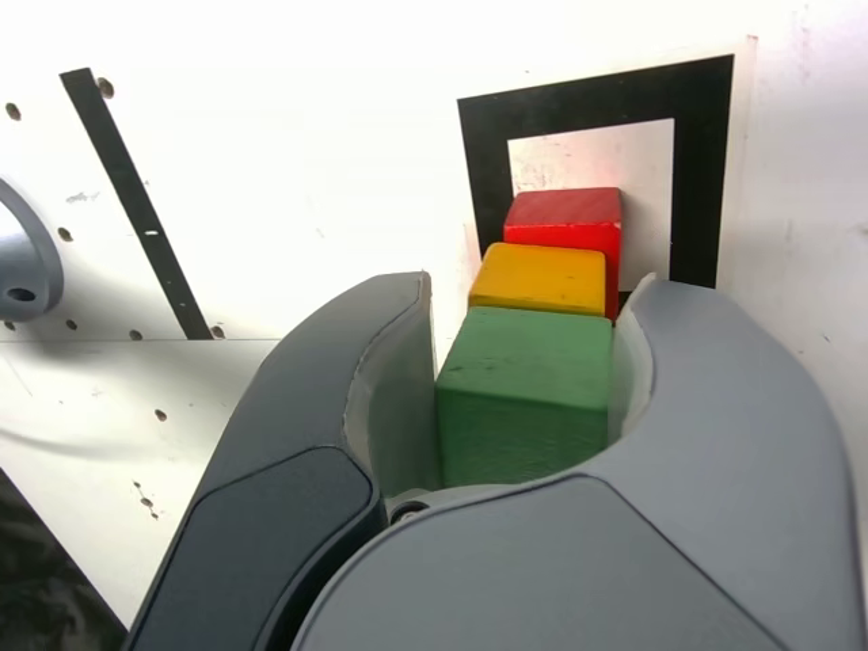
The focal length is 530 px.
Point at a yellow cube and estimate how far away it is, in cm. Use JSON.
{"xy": [541, 281], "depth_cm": 16.7}
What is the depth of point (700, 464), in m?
0.063
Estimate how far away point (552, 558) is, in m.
0.055
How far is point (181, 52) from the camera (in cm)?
22.9
